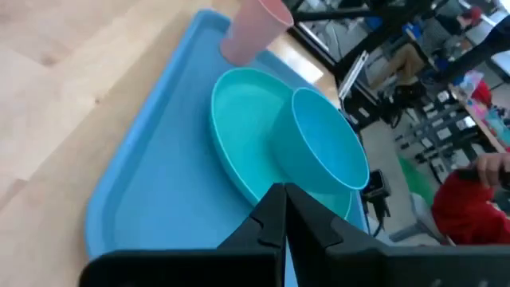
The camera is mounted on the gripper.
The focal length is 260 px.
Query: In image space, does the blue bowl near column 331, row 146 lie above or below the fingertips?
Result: The blue bowl near column 331, row 146 appears above the fingertips in the frame.
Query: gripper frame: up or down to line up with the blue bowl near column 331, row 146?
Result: Shift down.
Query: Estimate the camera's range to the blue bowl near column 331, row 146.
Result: It's 39.6 cm away.
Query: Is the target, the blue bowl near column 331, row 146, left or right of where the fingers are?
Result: Right, I think.
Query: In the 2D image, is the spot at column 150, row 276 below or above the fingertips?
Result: The spot at column 150, row 276 appears below the fingertips in the 2D image.
